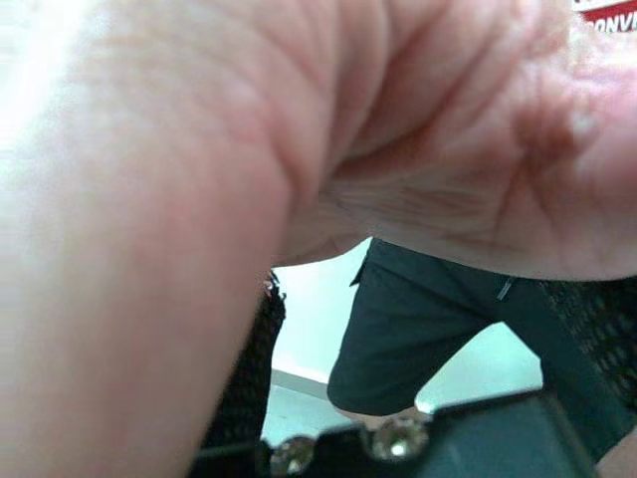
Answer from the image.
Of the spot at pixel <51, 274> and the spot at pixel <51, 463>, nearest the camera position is the spot at pixel <51, 274>.
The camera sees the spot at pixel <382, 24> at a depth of 2.5 inches.
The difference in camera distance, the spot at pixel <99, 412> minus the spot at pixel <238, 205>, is 1.2 inches.
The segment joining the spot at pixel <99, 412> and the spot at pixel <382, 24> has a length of 3.6 inches.
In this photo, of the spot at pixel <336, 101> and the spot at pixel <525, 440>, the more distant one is the spot at pixel <336, 101>.
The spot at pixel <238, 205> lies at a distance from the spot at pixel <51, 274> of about 1.1 inches.
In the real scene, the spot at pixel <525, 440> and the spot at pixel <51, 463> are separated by 3.3 inches, point to point.
